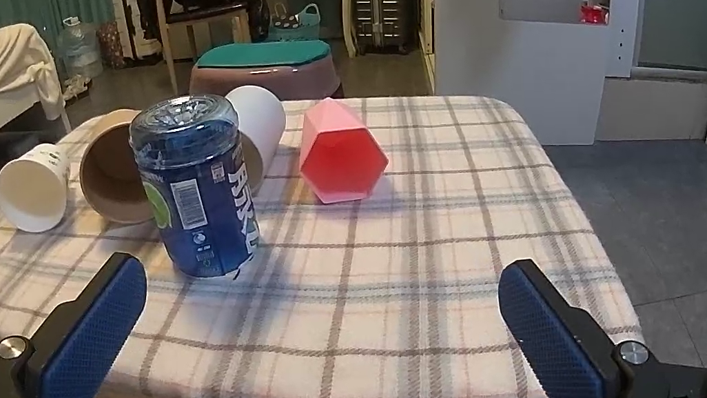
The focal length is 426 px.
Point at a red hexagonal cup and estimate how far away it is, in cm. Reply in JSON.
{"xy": [343, 159], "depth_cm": 32.4}
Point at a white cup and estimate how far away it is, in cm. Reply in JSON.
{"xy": [36, 187], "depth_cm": 31.6}
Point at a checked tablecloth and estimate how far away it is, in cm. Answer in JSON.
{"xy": [394, 259], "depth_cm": 27.3}
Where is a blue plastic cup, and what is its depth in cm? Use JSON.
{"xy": [195, 187], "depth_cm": 24.3}
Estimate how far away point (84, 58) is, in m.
2.617
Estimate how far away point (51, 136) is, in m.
1.751
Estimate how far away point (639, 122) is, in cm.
127.3
